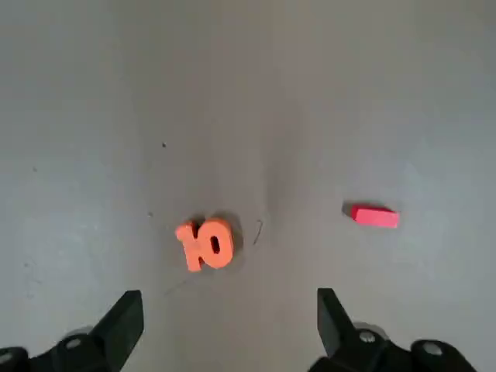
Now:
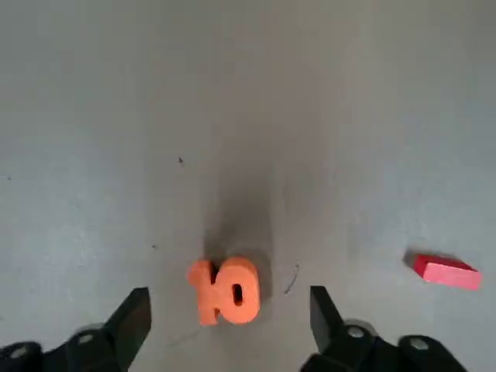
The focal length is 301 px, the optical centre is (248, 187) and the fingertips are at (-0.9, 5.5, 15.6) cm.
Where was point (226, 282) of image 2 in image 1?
[205, 236]
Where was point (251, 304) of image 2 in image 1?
[226, 251]
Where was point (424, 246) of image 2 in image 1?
[356, 197]
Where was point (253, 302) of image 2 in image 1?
[228, 249]
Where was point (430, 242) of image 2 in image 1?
[361, 195]
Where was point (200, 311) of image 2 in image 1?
[187, 260]
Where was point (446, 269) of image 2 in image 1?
[373, 213]
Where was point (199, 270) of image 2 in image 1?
[185, 228]
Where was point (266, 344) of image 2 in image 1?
[242, 284]
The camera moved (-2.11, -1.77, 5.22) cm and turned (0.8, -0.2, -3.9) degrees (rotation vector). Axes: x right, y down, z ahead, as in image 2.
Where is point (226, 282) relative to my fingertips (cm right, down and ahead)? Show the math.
Same point in image 1: (205, 236)
Lens distortion: small
Without the rotation = (205, 236) rotated by (-0.8, 0.2, 3.9) degrees = (203, 237)
Parallax in y = 237 - 282 = -45 px
Pixels from centre = 237 - 187 = 50 px
Depth = (focal length * move down - pixels from centre * move ahead) / parallax = (301 * (-1.77) - 50 * 5.22) / (-45) = (-532.77 - 261) / (-45) = -793.77 / (-45) = 17.6 cm
Right of the camera = (x - centre x) * depth / focal length = (226 - 248) * 17.6 / 301 = -1.3 cm
Down from the camera = (y - centre y) * depth / focal length = (282 - 187) * 17.6 / 301 = 5.6 cm
From the fingertips = (right, down, depth) - fingertips = (-1.3, 5.6, 17.6) - (-0.9, 5.5, 15.6) = (-0.4, 0.1, 2.0) cm
Is that point where the fingertips would close? no
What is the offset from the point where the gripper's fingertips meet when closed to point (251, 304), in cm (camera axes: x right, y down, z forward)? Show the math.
Same point in image 1: (226, 251)
Lens distortion: small
Without the rotation = (226, 251) rotated by (-0.8, 0.2, 3.9) degrees = (223, 254)
Parallax in y = 254 - 304 = -50 px
Pixels from centre = 254 - 187 = 67 px
Depth = (focal length * move down - pixels from centre * move ahead) / parallax = (301 * (-1.77) - 67 * 5.22) / (-50) = (-532.77 - 349.74) / (-50) = -882.51 / (-50) = 17.7 cm
Right of the camera = (x - centre x) * depth / focal length = (251 - 248) * 17.7 / 301 = 0.2 cm
Down from the camera = (y - centre y) * depth / focal length = (304 - 187) * 17.7 / 301 = 6.9 cm
From the fingertips = (right, down, depth) - fingertips = (0.2, 6.9, 17.7) - (-0.9, 5.5, 15.6) = (1.1, 1.4, 2.1) cm
Is that point where the fingertips would close? no
